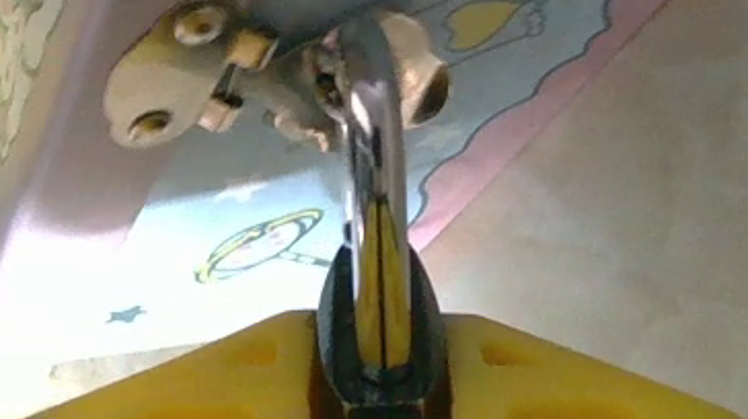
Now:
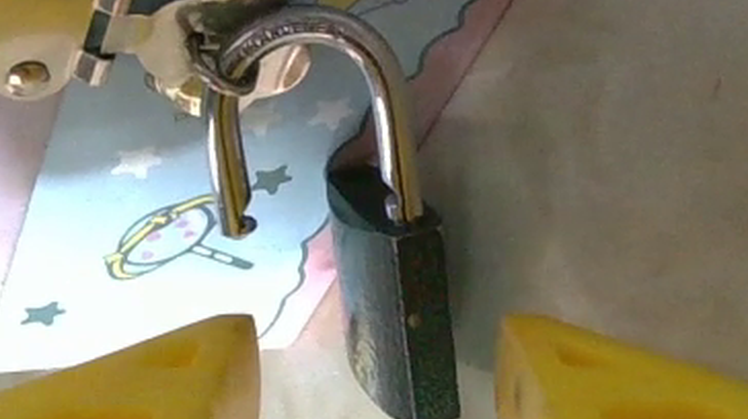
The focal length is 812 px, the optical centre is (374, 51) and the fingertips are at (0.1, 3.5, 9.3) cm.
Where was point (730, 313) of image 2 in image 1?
out of view
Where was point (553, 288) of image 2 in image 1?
[675, 285]
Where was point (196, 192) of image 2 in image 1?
[294, 208]
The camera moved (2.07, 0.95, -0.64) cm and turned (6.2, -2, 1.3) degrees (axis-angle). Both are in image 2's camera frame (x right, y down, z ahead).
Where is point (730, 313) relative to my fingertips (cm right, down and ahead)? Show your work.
Match in image 1: out of view, so can't triangulate
Estimated depth ≈ 8.6 cm
Right of the camera = (x − centre x) × depth ÷ focal length = (730 − 374) × 8.6 ÷ 812 = 3.8 cm
Down from the camera = (y − centre y) × depth ÷ focal length = (313 − 51) × 8.6 ÷ 812 = 2.8 cm
Offset = (right, down, depth) − fingertips = (3.8, 2.8, 8.6) − (0.1, 3.5, 9.3) = (3.7, -0.7, -0.7) cm
Between the fingers? maybe
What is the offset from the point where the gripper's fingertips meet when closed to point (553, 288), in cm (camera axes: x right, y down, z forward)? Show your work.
Match in image 1: (675, 285)
Lens distortion: small
With the camera's turn undone = (675, 285) rotated by (-6.2, 2, -1.3) degrees = (727, 380)
Disparity in x = 727 − 553 = 174 px
Pixels from centre = 727 − 374 = 353 px
Depth = (focal length × move right − pixels from centre × move ahead) ÷ disparity = (812 × 2.07 − 353 × (-0.64)) ÷ 174 = (1680.84 − (-225.92)) ÷ 174 = 1906.76 ÷ 174 = 11.0 cm
Right of the camera = (x − centre x) × depth ÷ focal length = (553 − 374) × 11.0 ÷ 812 = 2.4 cm
Down from the camera = (y − centre y) × depth ÷ focal length = (288 − 51) × 11.0 ÷ 812 = 3.2 cm
Offset = (right, down, depth) − fingertips = (2.4, 3.2, 11.0) − (0.1, 3.5, 9.3) = (2.3, -0.3, 1.7) cm
Between the fingers? no
